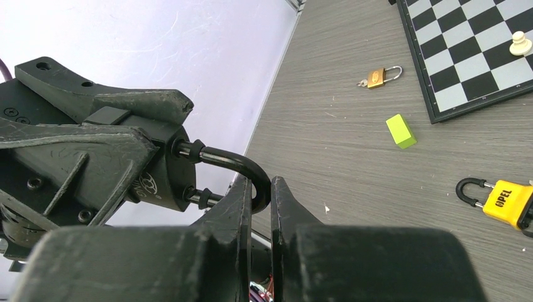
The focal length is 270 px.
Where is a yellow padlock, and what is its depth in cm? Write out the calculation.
Pixel: (506, 207)
Edges: (491, 217), (498, 180)
Span in pixels = sqrt((498 - 491)**2 + (217 - 180)**2) = 38 px
Physical span ~ 4.4 cm
Depth = focal length * physical span / span in pixels = 270 * 4.4 / 38 = 31.3 cm
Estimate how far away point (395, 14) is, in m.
0.556
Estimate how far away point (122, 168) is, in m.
0.125
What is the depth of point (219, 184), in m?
0.783
